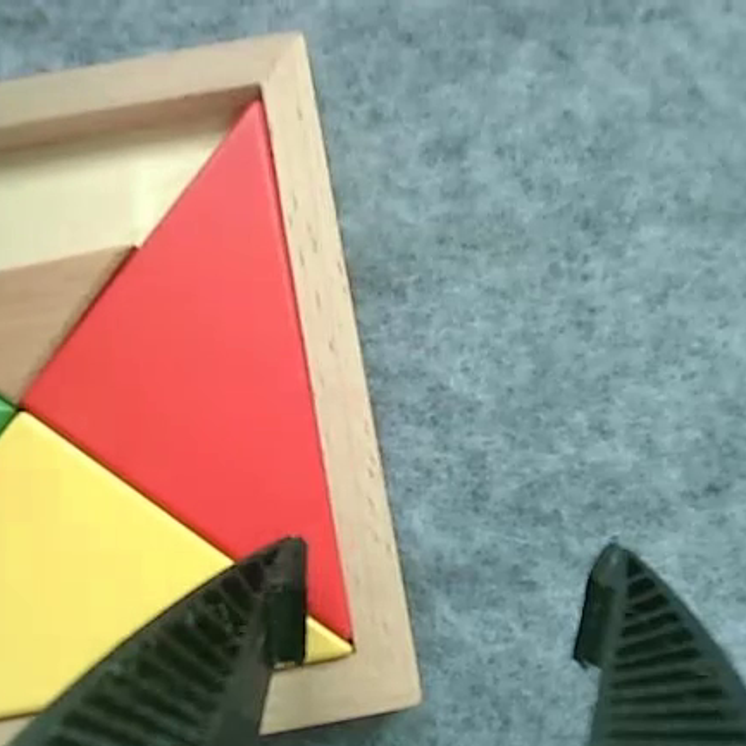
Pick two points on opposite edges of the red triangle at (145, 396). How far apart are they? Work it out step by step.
True size: about 4.6 cm
Endpoints: (38, 415), (305, 370)
Size in pixels = sqrt((305 - 38)^2 + (415 - 370)^2) = 271 px
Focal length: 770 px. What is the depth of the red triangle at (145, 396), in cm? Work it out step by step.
Depth = focal length * true size / size in pixels = 770 * 4.6 / 271 = 13.1 cm
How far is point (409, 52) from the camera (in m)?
0.155
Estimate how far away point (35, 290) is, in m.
0.137
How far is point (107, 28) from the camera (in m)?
0.156
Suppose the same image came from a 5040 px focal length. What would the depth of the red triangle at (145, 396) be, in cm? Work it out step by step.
Depth = focal length * true size / size in pixels = 5040 * 4.6 / 271 = 85.5 cm
